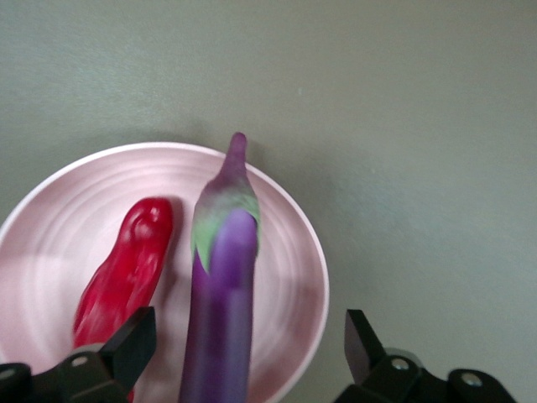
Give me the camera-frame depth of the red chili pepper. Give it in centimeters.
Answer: 17.9
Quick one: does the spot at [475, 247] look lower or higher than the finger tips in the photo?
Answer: higher
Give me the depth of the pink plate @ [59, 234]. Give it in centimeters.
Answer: 19.3
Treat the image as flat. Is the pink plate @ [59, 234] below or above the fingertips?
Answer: above
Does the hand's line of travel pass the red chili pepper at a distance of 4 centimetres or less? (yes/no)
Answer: no
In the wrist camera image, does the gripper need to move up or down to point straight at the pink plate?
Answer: up
